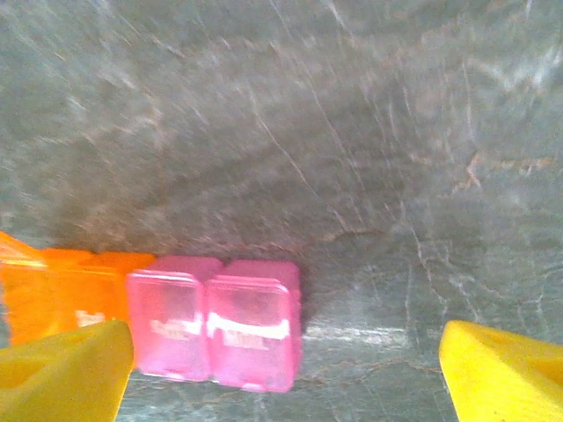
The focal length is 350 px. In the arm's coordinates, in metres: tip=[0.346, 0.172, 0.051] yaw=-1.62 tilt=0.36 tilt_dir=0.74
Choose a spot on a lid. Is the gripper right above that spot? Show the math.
Lid: pixel (14, 250)
Going straight down, the gripper lands at: (298, 311)
Error right in the image ≈ -0.101 m
Error up in the image ≈ 0.014 m
Image right, in the arm's axes = (cos(yaw), sin(yaw)) = (cos(-1.62), sin(-1.62)) = (-0.049, -0.999)
Image up, in the arm's axes = (-sin(yaw), cos(yaw)) = (0.999, -0.049)
Move = error right * image right + error up * image up = -0.101 * (-0.049, -0.999) + 0.014 * (0.999, -0.049) = (0.019, 0.100) m
Target = tip + move = (0.346, 0.172) + (0.019, 0.100) = (0.365, 0.272) m
Distance to move = sqrt(0.019^2 + 0.100^2) = 0.102 m
Lined up (within 0.02 m)? 0.102 >= 0.02, so no
